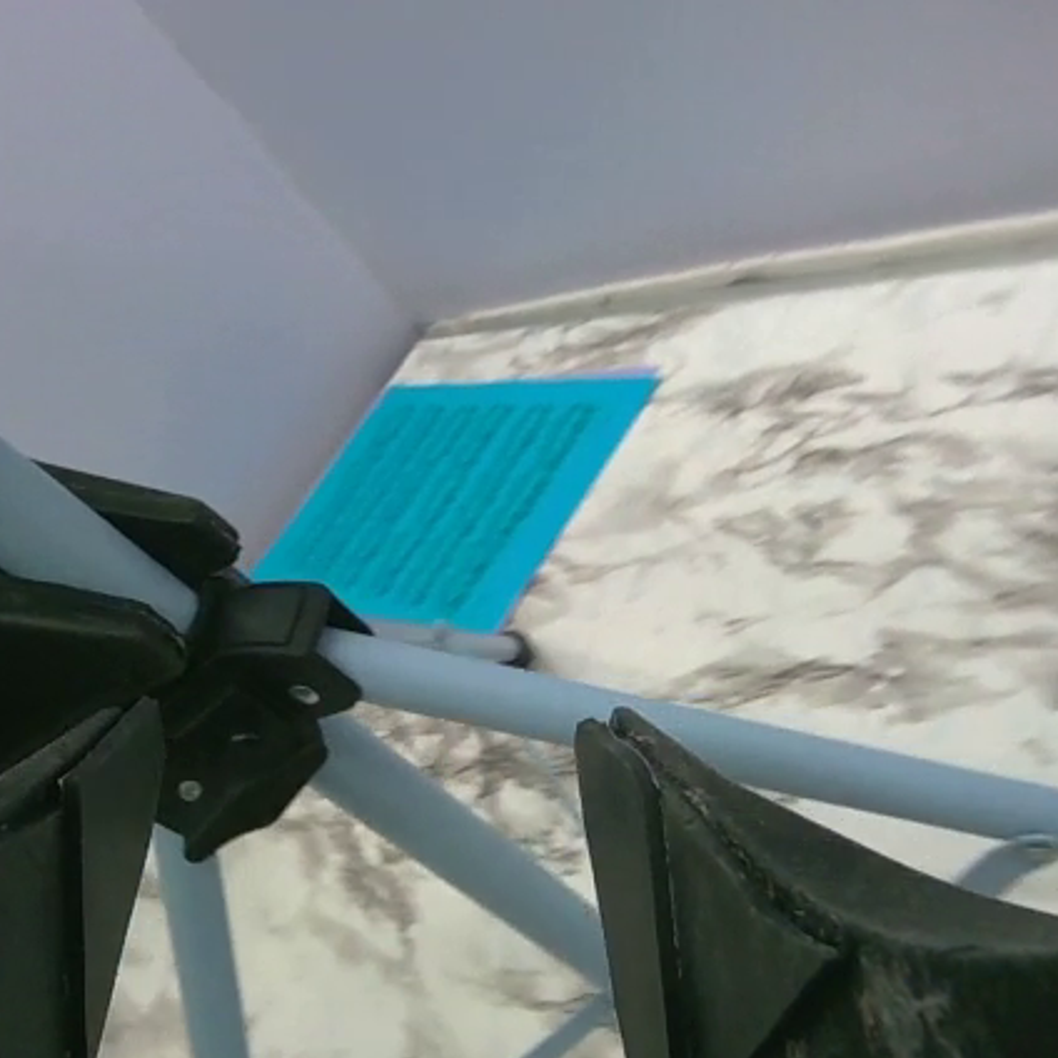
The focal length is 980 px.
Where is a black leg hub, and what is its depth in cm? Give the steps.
Location: (243, 699)
Edges: (255, 829), (265, 583)
Apparent size = √((265 - 255)² + (829 - 583)²) = 246 px
True size ≈ 4.7 cm
Distance from the camera = focal length × true size / apparent size = 980 × 4.7 / 246 = 18.7 cm
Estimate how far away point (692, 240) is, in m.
0.628
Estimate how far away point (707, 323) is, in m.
0.595
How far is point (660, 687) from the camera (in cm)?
44.8
